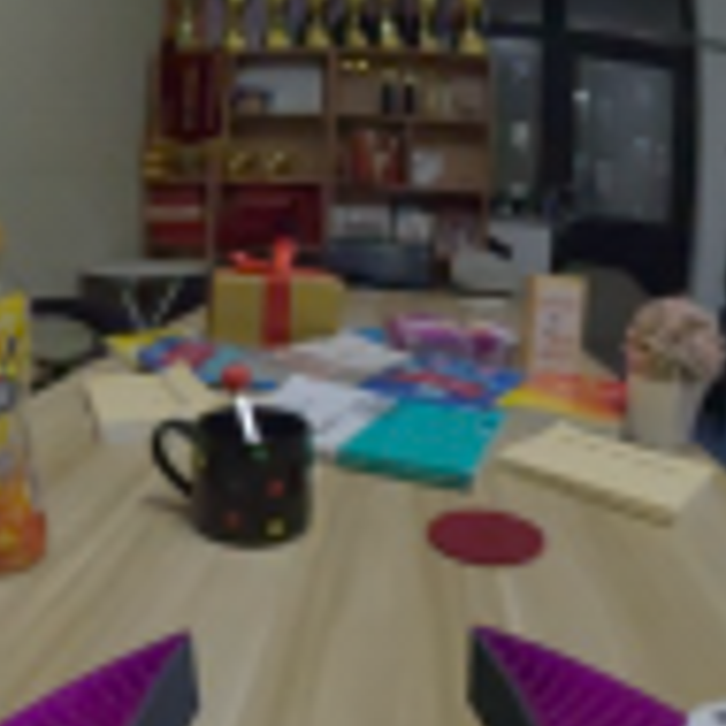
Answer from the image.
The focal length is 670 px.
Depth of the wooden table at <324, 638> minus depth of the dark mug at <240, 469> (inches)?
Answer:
-3.6
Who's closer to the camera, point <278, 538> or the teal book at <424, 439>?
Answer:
point <278, 538>
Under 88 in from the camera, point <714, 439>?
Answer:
No.
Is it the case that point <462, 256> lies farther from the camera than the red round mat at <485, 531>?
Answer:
Yes.
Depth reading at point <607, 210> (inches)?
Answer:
141.0
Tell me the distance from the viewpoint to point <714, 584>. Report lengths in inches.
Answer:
15.7
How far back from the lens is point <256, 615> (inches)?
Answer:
14.2
